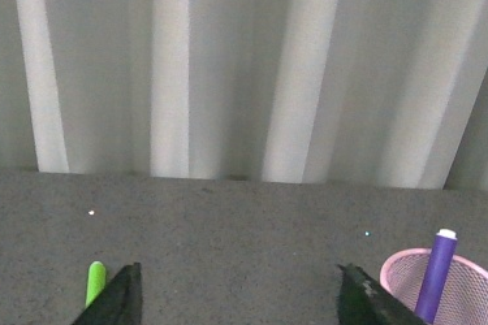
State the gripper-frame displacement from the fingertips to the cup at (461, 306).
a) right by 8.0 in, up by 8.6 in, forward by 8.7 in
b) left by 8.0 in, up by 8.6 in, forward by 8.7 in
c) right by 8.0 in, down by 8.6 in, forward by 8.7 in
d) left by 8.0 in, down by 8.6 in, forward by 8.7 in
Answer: c
